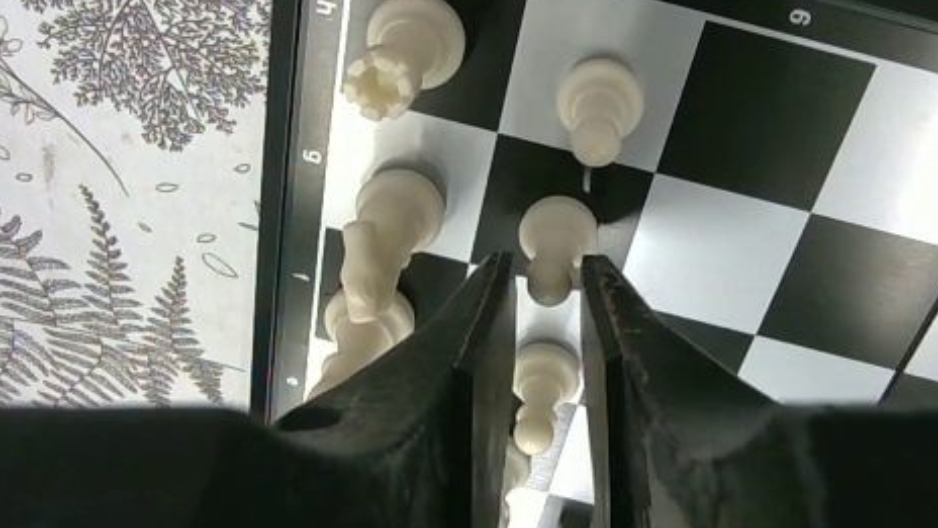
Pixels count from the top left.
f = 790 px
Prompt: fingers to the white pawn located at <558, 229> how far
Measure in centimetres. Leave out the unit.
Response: 1.1

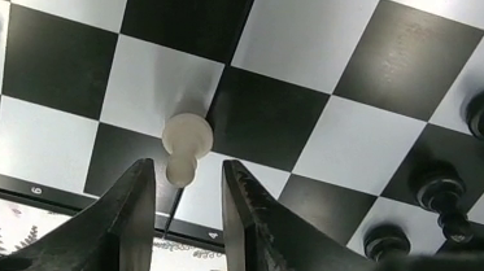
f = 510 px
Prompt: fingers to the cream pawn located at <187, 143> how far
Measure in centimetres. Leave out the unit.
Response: 1.0

